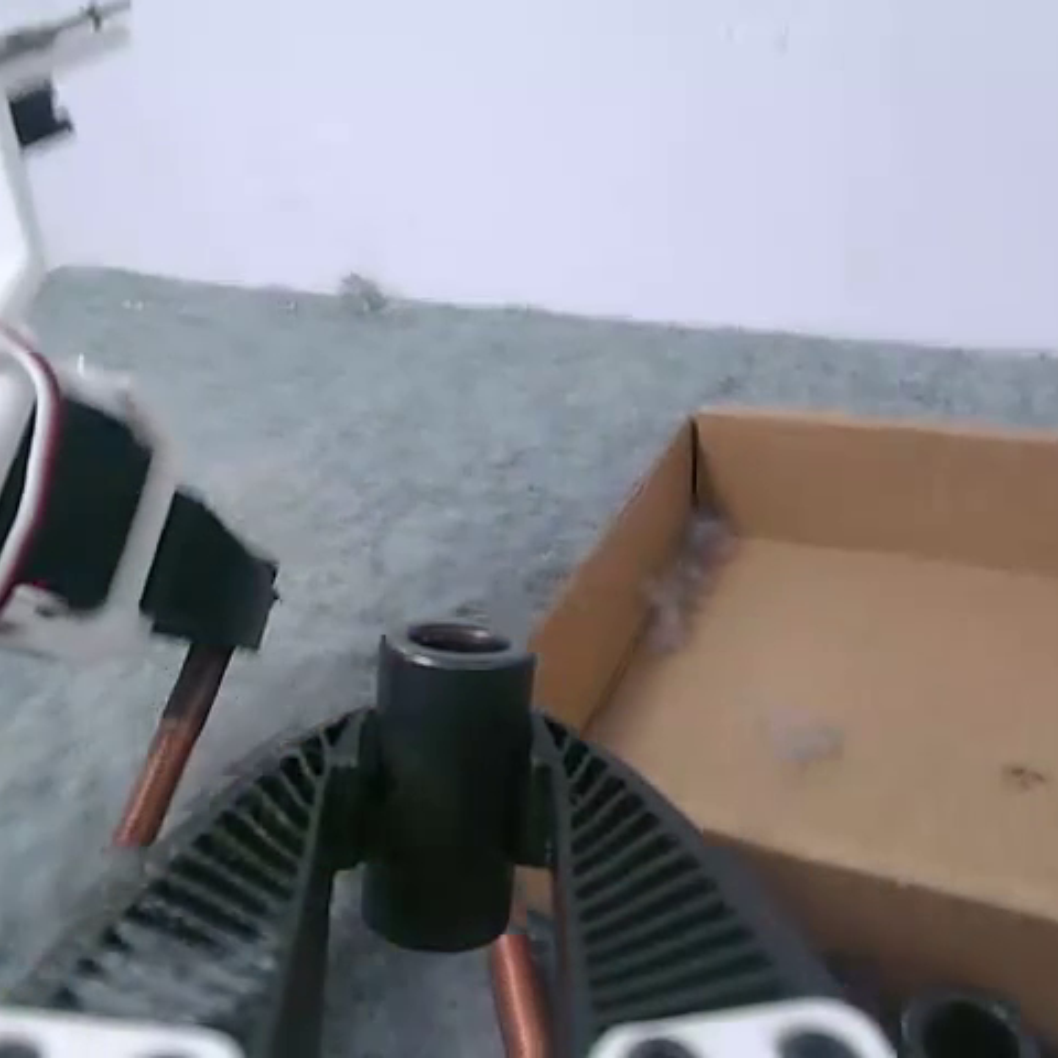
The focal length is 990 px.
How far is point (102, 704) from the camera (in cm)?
27.8
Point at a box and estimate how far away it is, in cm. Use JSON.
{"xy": [933, 640], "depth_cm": 26.5}
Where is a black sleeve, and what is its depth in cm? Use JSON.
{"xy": [444, 823], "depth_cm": 11.4}
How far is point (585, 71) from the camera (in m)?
0.426
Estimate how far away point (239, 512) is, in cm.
36.1
